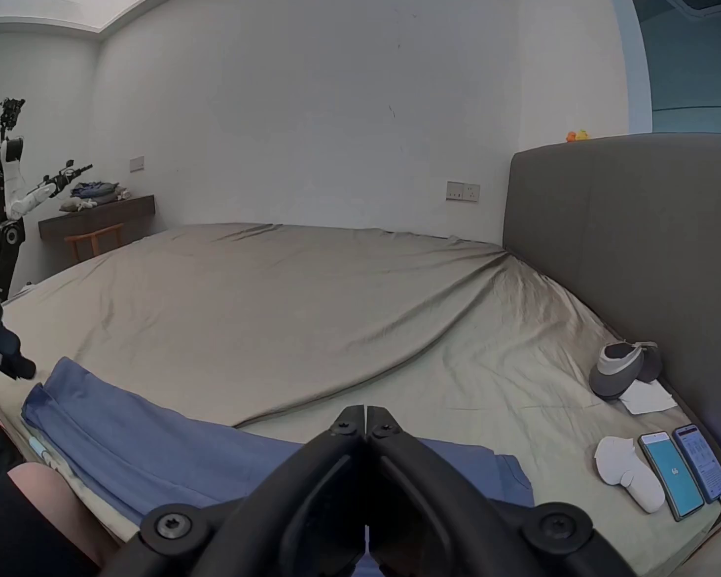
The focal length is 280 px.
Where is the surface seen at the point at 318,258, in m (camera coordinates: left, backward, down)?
(0.148, -0.970, -0.106)

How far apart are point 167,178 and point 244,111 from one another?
714 mm

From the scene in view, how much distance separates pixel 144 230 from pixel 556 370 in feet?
7.742

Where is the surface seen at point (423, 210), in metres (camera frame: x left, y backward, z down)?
(-0.331, -1.406, -0.408)

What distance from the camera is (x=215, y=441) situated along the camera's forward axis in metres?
0.249

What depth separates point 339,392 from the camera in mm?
372

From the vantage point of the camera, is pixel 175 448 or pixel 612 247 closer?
pixel 175 448

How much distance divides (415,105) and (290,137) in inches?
26.70

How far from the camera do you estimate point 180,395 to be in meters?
0.335

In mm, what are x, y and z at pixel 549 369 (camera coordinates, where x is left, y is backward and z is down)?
(-326, -400, 140)

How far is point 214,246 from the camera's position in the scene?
1.091 metres

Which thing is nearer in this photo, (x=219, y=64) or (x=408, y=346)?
(x=408, y=346)

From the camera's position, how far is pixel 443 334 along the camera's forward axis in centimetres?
52.3

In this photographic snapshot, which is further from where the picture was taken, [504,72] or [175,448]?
[504,72]

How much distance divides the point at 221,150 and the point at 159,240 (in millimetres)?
640

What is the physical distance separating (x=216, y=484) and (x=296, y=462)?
0.232 meters

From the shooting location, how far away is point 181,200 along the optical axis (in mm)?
1545

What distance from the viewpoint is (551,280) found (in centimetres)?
82.8

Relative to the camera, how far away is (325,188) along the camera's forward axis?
56.28 inches

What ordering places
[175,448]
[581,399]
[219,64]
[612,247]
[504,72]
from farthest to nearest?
[219,64]
[504,72]
[612,247]
[581,399]
[175,448]

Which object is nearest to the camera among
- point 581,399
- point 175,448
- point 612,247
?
point 175,448

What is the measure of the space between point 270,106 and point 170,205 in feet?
3.104

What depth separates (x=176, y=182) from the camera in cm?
150.3
